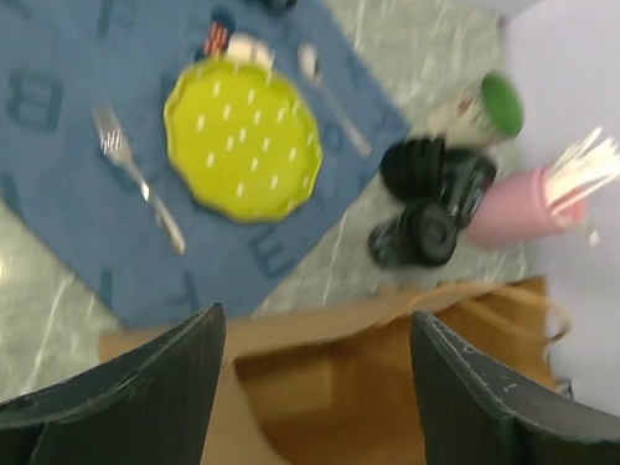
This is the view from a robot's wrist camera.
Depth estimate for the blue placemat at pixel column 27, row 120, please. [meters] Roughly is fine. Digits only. 0.47
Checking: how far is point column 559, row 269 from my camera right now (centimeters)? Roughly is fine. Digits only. 87
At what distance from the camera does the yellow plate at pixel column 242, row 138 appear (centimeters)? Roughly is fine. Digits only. 59
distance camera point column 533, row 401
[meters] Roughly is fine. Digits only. 0.08
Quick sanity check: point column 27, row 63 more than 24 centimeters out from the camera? yes
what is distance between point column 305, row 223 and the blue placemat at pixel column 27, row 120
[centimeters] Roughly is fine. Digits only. 31
